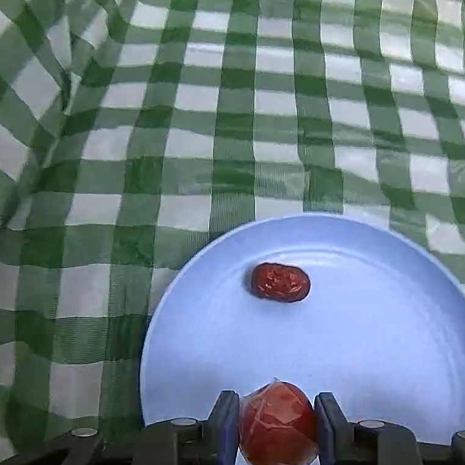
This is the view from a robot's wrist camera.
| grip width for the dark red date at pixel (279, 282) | 2.1 centimeters |
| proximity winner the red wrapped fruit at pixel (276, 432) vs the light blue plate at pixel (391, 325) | the red wrapped fruit |
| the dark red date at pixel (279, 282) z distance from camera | 24.9 centimeters |
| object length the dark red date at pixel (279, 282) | 3.4 centimeters |
